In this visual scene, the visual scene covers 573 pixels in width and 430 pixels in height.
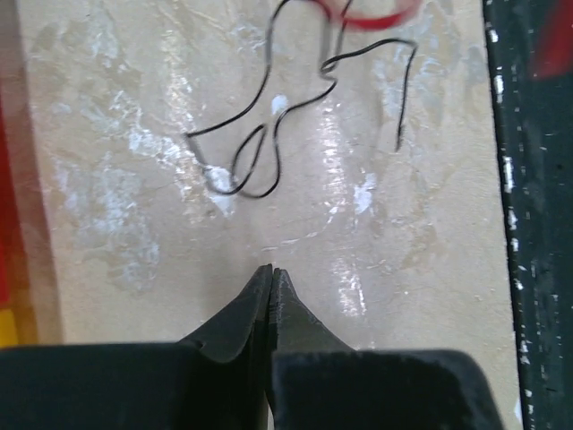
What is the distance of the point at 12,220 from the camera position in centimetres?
15.3

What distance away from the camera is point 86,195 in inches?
6.20

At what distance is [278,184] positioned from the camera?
0.166m

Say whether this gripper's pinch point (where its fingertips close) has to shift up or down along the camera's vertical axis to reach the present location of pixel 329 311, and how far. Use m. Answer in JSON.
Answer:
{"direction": "down", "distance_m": 0.021}

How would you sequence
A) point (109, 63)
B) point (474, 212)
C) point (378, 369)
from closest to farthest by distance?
point (378, 369) < point (109, 63) < point (474, 212)

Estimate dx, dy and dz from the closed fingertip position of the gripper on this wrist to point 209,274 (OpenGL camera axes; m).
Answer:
(-0.031, -0.002, -0.016)

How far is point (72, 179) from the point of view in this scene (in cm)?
15.7

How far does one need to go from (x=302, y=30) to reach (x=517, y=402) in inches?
8.67

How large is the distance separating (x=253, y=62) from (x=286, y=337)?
0.431 feet

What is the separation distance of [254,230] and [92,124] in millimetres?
87

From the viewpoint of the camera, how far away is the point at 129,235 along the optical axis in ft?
0.525

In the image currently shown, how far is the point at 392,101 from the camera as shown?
0.557ft

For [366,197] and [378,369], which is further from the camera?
[366,197]

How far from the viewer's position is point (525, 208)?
6.95 inches

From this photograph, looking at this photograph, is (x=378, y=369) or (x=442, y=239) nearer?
(x=378, y=369)

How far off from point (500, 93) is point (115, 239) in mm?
200

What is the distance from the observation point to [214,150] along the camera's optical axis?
162mm

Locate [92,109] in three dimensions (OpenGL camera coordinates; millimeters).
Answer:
(-90, 49, -156)

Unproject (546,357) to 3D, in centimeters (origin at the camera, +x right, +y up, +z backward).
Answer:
(13.4, -7.4, -18.1)

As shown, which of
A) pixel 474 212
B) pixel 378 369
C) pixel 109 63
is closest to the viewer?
pixel 378 369

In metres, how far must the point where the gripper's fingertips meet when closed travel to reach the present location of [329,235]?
0.038

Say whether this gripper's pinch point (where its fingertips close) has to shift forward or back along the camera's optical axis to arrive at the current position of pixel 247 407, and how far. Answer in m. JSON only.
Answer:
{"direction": "back", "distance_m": 0.089}

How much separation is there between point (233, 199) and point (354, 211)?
0.192 feet

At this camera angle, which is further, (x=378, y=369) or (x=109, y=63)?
(x=109, y=63)

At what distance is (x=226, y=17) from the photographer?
16.0 cm

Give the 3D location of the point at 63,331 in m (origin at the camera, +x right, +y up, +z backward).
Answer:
(-0.106, -0.053, -0.159)

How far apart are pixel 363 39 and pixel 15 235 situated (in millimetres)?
184
